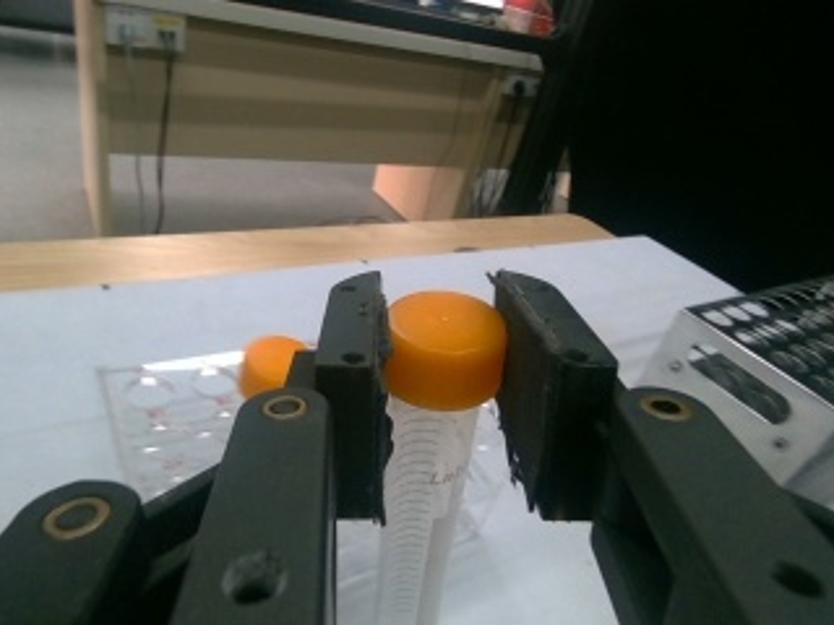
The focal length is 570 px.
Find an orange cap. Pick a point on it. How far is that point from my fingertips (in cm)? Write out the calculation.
Where the fingertips would meet: at (430, 322), depth ≈ 11.2 cm
Orange cap: at (444, 371), depth ≈ 9.5 cm
Ahead = object depth - fingertip depth = 9.5 - 11.2 = -1.7 cm
Right of the fingertips ≈ 0.1 cm
Down from the fingertips ≈ 0.8 cm
Total distance = √(ahead² + right² + down²) = √((-1.7)² + 0.1² + 0.8²) = 1.9 cm
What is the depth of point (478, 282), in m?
0.490
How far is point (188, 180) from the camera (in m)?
2.180
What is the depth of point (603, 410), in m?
0.078
